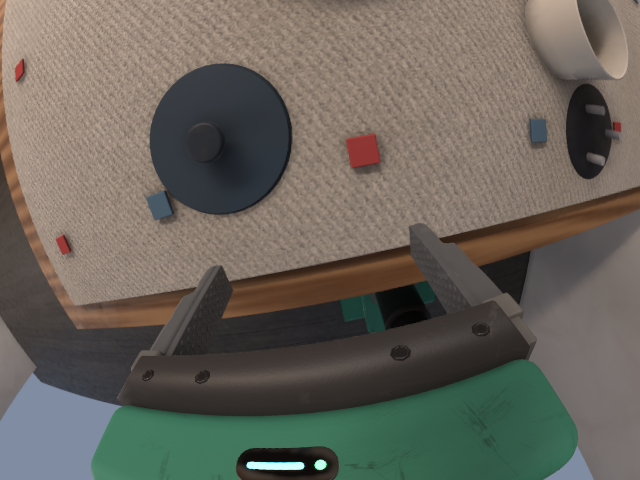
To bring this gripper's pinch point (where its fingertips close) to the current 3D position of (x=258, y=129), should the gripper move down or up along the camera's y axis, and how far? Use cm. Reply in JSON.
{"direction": "up", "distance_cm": 14.1}

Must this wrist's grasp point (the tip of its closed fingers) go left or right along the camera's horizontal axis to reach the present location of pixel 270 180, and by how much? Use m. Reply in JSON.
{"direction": "left", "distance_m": 0.057}

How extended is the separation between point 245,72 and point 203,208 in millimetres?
180

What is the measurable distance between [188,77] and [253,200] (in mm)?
180

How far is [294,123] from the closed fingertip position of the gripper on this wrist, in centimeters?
20.3

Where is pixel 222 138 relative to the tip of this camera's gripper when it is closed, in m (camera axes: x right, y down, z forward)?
(-0.104, -0.123, 0.111)

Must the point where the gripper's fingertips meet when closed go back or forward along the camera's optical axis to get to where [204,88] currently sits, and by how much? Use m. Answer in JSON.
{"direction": "forward", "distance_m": 0.109}

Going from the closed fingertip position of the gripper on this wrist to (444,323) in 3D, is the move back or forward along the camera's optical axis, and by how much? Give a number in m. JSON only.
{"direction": "back", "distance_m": 0.093}

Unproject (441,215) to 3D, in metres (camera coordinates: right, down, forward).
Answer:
(0.167, -0.034, 0.339)

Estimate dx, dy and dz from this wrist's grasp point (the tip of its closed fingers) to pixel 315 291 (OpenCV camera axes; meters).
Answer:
(-0.004, 0.067, 0.253)

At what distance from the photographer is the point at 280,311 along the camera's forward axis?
1.378 meters

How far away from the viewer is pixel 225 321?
1412 mm

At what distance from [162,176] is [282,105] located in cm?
18.3

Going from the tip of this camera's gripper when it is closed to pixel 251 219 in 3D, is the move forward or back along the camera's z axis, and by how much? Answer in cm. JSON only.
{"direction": "forward", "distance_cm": 18.6}

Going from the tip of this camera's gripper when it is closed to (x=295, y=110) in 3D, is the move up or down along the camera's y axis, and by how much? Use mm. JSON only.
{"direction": "up", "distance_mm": 162}

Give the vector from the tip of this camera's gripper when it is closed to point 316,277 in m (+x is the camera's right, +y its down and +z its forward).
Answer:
(-0.003, 0.044, 0.242)

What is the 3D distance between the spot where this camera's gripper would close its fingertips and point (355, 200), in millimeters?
194

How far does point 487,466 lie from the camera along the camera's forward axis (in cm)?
2.5

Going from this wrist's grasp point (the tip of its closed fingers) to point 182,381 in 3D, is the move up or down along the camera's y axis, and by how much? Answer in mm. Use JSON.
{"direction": "down", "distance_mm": 26}

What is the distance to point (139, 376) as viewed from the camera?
0.060 metres
